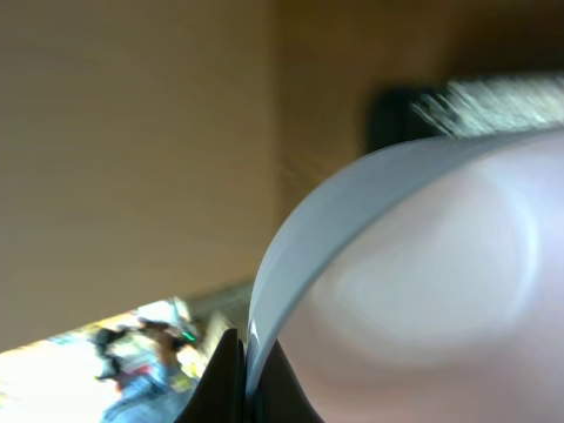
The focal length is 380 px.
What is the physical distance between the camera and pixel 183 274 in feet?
1.678

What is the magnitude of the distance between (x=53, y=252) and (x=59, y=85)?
0.186 meters

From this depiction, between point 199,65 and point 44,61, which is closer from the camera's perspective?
point 44,61

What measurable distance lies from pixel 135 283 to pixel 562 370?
0.449 m

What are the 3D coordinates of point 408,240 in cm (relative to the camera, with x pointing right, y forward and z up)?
(4.1, 12.9, -0.9)

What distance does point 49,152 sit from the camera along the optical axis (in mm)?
388

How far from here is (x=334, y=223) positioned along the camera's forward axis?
0.080m

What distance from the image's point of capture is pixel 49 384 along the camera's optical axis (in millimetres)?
2438

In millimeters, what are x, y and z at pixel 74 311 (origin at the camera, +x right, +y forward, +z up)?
(-257, 452, -124)

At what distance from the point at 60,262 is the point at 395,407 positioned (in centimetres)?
41.6

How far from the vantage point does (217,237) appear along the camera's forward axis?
0.519 meters

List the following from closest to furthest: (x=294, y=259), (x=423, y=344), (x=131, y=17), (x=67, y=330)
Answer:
(x=294, y=259) < (x=423, y=344) < (x=131, y=17) < (x=67, y=330)

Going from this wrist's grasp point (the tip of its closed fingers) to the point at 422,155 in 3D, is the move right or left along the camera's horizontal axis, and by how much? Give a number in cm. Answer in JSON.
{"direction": "right", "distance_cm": 3.7}

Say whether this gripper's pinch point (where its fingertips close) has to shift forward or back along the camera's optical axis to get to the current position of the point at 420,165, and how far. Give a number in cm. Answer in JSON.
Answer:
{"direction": "back", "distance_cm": 1.9}

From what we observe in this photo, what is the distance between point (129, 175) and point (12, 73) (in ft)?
0.496

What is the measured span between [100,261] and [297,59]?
32.9 centimetres

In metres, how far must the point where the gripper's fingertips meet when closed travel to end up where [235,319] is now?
1.616

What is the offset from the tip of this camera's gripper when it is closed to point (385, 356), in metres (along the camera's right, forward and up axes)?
(0.046, 0.047, -0.019)

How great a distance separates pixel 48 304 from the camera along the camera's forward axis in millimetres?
434

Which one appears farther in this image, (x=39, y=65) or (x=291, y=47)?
(x=291, y=47)

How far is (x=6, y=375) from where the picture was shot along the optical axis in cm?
231.2

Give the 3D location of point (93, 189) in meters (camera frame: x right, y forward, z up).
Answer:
(-0.216, 0.421, 0.025)

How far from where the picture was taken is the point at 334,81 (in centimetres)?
36.3

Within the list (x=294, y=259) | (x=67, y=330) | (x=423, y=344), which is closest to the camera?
(x=294, y=259)

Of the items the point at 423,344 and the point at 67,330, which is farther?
the point at 67,330

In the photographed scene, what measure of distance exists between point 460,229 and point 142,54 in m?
0.383

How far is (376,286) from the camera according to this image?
0.442 feet
